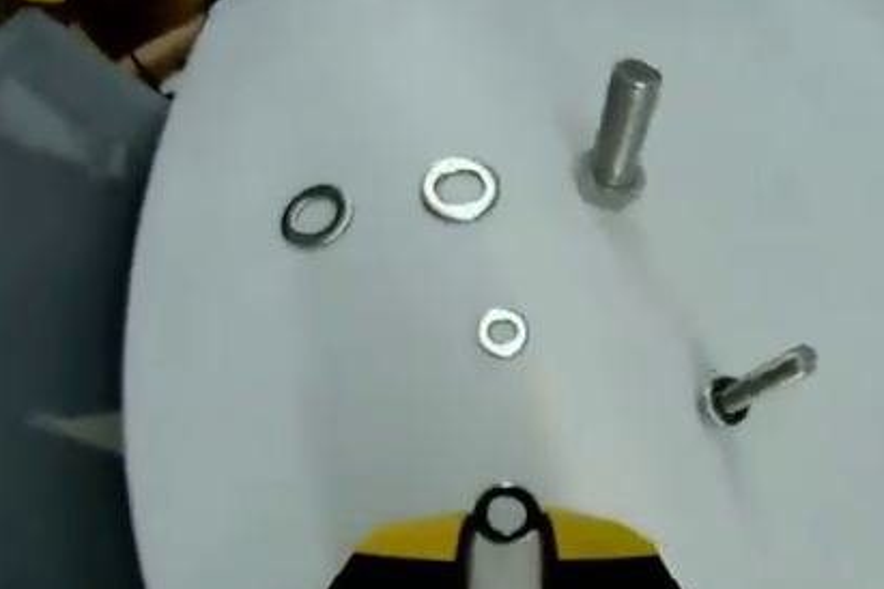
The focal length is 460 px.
Query: How wide is the small washer at pixel (x=454, y=211) from the gripper's point of view?
Result: 3 cm
Query: Tell me the distance from the camera to the small washer at pixel (x=454, y=211).
Result: 19 cm
